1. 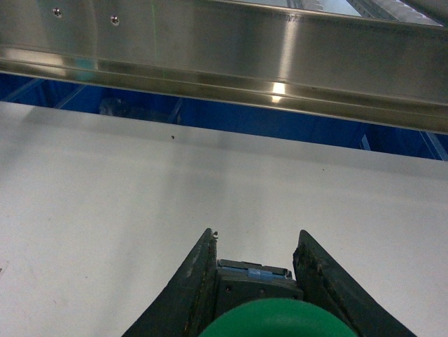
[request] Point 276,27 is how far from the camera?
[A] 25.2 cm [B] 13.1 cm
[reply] A
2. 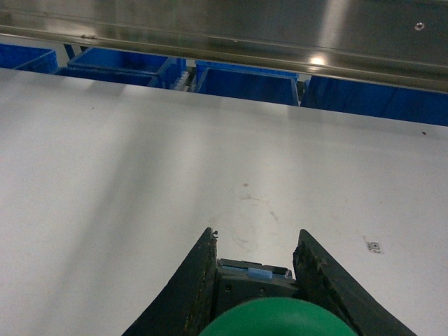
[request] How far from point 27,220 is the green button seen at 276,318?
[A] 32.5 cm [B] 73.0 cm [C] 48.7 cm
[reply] A
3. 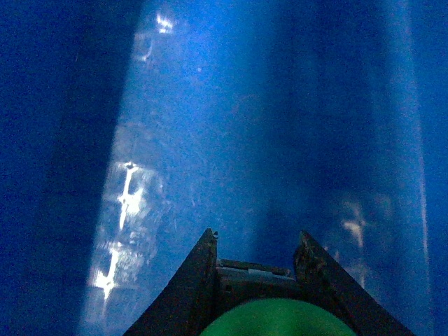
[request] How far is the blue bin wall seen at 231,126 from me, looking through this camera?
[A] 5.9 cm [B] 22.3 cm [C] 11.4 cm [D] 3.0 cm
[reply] B
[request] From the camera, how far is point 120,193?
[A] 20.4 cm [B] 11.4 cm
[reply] A
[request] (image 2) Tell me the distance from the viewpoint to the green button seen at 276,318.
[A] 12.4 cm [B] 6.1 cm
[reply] B
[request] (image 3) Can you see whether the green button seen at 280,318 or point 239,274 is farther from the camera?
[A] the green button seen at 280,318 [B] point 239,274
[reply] B
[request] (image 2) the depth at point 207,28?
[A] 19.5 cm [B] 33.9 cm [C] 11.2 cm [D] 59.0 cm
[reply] B
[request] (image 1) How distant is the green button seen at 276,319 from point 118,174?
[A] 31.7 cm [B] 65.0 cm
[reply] A
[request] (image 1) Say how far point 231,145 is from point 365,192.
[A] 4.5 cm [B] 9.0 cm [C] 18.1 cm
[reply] C
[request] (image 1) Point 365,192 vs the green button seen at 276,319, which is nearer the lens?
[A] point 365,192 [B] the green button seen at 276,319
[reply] B
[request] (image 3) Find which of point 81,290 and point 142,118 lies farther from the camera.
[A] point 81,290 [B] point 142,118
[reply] B
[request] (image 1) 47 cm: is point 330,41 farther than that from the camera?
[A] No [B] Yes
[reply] A
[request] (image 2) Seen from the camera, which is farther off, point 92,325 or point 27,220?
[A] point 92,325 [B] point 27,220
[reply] B
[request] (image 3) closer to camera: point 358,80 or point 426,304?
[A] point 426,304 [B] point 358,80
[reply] A
